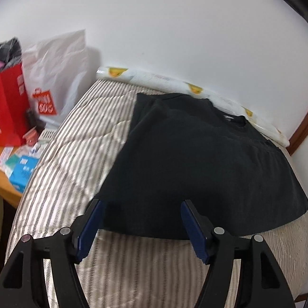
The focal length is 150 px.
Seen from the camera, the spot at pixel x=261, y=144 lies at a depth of 14.1 inches.
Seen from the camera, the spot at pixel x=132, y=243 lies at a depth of 5.3 inches.
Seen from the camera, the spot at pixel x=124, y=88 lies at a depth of 14.5 inches.
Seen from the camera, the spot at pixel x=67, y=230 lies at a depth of 2.5 inches.
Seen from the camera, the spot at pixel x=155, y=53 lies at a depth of 14.7 inches.
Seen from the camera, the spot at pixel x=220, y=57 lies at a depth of 14.3 inches.
